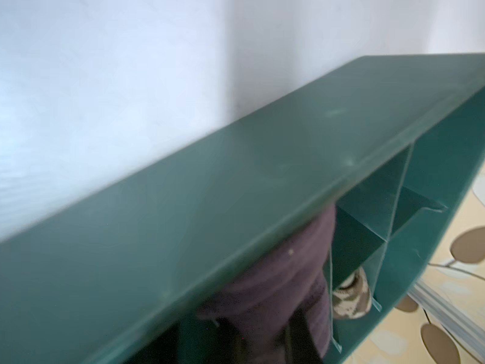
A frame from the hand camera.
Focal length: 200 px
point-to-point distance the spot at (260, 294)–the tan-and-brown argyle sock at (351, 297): 15.8 centimetres
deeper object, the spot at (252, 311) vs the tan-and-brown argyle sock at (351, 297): the tan-and-brown argyle sock at (351, 297)
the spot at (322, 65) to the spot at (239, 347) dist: 14.7 centimetres
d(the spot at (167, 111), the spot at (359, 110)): 8.8 centimetres
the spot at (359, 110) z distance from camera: 8.2 centimetres
